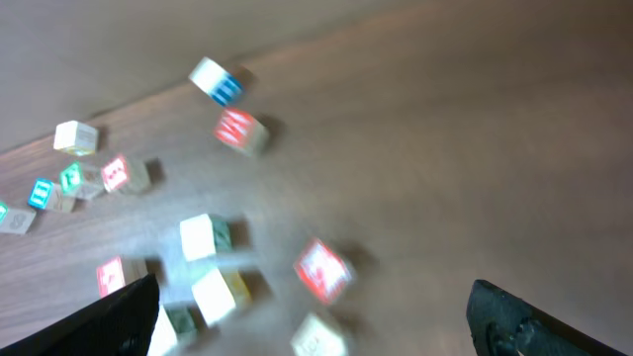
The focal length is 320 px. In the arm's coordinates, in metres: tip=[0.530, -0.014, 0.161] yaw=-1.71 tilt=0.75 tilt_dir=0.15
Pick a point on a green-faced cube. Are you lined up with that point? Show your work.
Green-faced cube: pixel (80, 177)
Spot straight below the gripper: (370, 280)
Error right in the image ~ -0.300 m
Error up in the image ~ 0.101 m
Image right, in the arm's axes = (cos(yaw), sin(yaw)) = (cos(-1.71), sin(-1.71)) = (-0.139, -0.990)
Image up, in the arm's axes = (-sin(yaw), cos(yaw)) = (0.990, -0.139)
Move = error right * image right + error up * image up = -0.300 * (-0.139, -0.990) + 0.101 * (0.990, -0.139) = (0.142, 0.283) m
Goal = tip + move = (0.530, -0.014) + (0.142, 0.283) = (0.672, 0.269) m
Length of the move = sqrt(0.142**2 + 0.283**2) = 0.317 m
Lined up (within 0.02 m)? 0.317 >= 0.02, so no
